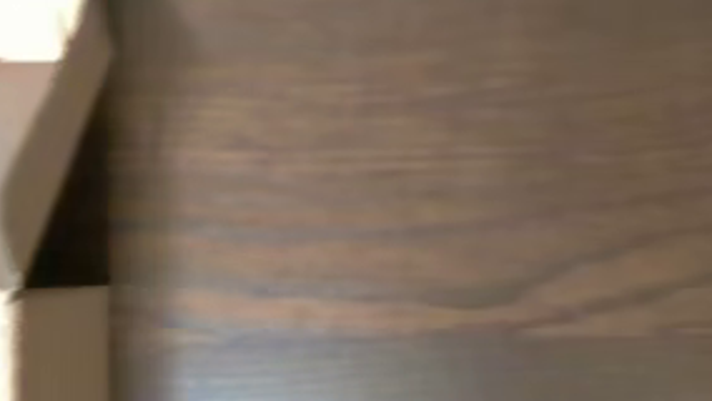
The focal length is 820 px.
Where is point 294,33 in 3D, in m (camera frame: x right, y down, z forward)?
(-0.028, -0.078, 0.389)

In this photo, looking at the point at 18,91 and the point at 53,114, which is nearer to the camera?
the point at 53,114

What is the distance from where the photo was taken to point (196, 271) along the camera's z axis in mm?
384

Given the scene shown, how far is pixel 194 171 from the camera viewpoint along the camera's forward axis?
38.7cm

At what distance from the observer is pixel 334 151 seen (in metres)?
0.385

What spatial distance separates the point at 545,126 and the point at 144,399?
22.6 centimetres

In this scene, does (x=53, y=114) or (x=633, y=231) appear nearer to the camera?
(x=53, y=114)

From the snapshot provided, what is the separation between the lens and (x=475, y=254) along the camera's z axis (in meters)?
0.379

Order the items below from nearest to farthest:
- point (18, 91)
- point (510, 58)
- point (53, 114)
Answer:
point (53, 114)
point (18, 91)
point (510, 58)

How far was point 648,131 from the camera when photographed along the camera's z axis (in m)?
0.379

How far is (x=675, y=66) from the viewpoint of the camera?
1.249 feet

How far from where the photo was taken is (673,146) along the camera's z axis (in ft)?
1.242

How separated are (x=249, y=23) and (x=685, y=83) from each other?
21.0 centimetres

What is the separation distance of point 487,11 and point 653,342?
176 millimetres

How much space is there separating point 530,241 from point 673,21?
0.418 feet

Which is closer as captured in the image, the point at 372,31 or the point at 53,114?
the point at 53,114

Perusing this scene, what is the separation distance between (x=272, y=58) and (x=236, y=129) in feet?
0.121

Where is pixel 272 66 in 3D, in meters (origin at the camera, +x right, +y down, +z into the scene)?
(-0.038, -0.063, 0.388)

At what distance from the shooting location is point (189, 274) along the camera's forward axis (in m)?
0.384

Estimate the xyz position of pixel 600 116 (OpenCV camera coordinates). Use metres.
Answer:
(0.117, -0.040, 0.381)

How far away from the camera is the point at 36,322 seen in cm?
30.4

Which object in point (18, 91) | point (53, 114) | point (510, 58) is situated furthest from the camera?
point (510, 58)

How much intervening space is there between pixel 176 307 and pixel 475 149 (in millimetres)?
157
